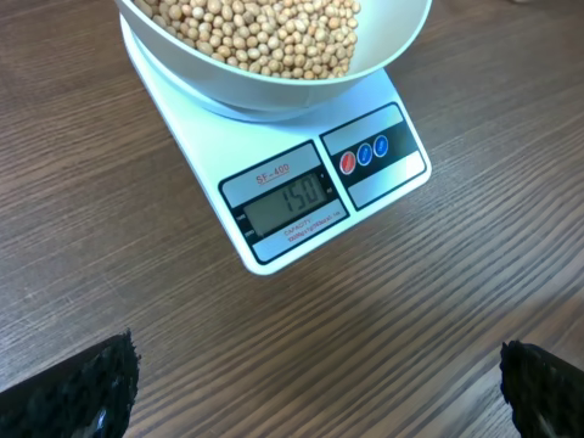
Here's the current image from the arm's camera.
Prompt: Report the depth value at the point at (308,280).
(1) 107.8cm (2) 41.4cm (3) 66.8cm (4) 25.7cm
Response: 4

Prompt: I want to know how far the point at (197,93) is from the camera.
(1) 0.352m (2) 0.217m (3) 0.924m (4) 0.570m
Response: 2

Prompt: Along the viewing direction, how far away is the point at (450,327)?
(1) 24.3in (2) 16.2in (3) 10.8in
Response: 3

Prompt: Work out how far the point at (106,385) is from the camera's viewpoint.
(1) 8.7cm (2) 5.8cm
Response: 1

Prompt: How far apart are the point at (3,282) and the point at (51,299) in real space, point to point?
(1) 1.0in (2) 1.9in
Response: 1

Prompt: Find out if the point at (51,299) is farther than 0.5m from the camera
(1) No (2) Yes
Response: 1

